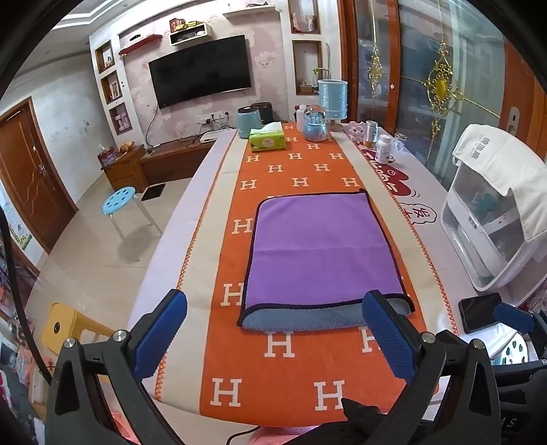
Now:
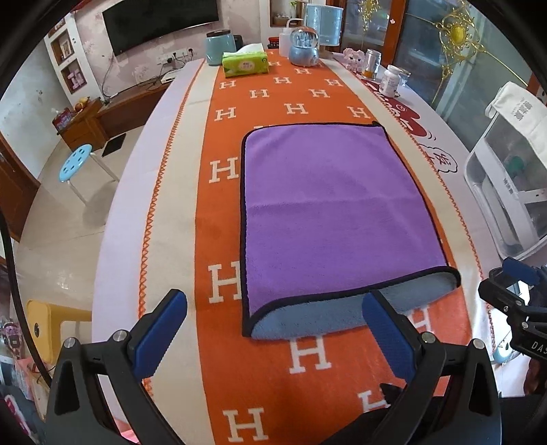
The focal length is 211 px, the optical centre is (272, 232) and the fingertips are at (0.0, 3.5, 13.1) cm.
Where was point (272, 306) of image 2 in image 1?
[257, 307]
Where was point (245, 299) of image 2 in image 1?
[243, 304]
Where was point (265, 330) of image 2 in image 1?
[251, 323]
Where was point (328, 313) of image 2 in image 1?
[297, 318]
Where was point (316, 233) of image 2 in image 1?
[298, 269]
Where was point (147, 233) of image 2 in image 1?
[185, 261]
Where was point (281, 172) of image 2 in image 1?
[281, 230]
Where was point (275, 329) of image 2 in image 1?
[258, 323]
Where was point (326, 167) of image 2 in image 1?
[316, 226]
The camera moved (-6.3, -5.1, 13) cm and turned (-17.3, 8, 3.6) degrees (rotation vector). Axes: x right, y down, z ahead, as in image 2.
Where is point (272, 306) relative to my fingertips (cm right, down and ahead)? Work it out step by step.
Same point in image 1: (257, 307)
Lens distortion: small
With the camera's turn undone = (257, 307) rotated by (17.3, -8, -3.6) degrees = (231, 243)
Disparity in y = 243 - 306 = -63 px
Pixels from centre = 243 - 232 = 11 px
Depth = (focal length × move down - pixels from centre × move ahead) / disparity = (211 × (-5.1) - 11 × 13) / (-63) = (-1076.1 - 143) / (-63) = -1219.1 / (-63) = 19.4 cm
Right of the camera ≈ 0.0 cm
Down from the camera ≈ 7.2 cm
From the fingertips = (right, down, depth) - fingertips = (0.0, 7.2, 19.4) - (0.0, 3.5, 13.1) = (0.0, 3.7, 6.3) cm
Between the fingers? no
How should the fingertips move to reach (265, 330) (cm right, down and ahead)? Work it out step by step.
Same point in image 1: (251, 323)
Lens distortion: small
With the camera's turn undone = (251, 323) rotated by (17.3, -8, -3.6) degrees = (227, 257)
Disparity in y = 257 - 330 = -73 px
Pixels from centre = 257 - 232 = 25 px
Depth = (focal length × move down - pixels from centre × move ahead) / disparity = (211 × (-5.1) - 25 × 13) / (-73) = (-1076.1 - 325) / (-73) = -1401.1 / (-73) = 19.2 cm
Right of the camera ≈ -0.7 cm
Down from the camera ≈ 9.7 cm
From the fingertips = (right, down, depth) - fingertips = (-0.7, 9.7, 19.2) - (0.0, 3.5, 13.1) = (-0.7, 6.2, 6.1) cm
Between the fingers? no
